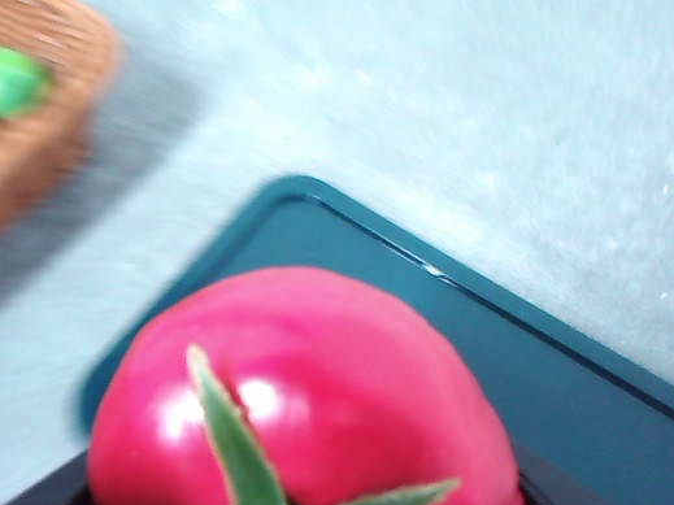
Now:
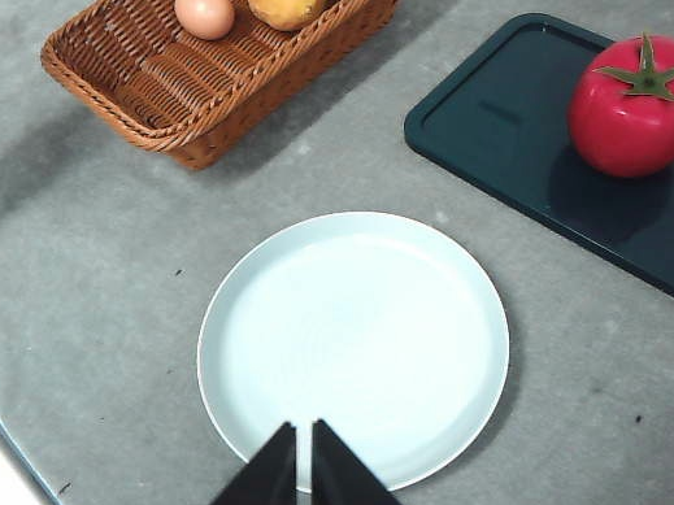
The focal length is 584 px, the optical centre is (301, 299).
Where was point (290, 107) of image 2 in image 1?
out of view
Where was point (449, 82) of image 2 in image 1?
[161, 307]
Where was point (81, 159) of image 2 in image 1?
out of view
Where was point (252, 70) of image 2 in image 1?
out of view
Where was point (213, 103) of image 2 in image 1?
out of view
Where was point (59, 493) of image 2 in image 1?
out of view
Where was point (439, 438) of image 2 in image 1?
out of view
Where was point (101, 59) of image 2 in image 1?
out of view
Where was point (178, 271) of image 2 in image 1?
out of view
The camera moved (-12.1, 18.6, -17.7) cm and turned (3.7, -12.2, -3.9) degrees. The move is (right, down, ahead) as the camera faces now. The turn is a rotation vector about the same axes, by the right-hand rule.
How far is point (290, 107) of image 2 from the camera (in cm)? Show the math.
Match in image 1: out of view, so can't triangulate
Depth by eye ≈ 48.1 cm
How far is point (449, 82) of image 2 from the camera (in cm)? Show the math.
Match in image 1: (161, 307)
Lens distortion: small
Corrected for the turn = (161, 307) rotated by (-3.7, 12.2, 3.9) degrees = (286, 339)
Disparity in y = 339 − 82 = 257 px
Pixels from centre = 339 − 299 = 40 px
Depth = (focal length × move down − pixels from centre × move ahead) ÷ disparity = (584 × 18.6 − 40 × (-17.7)) ÷ 257 = (10862.4 − (-708)) ÷ 257 = 11570.4 ÷ 257 = 45.0 cm
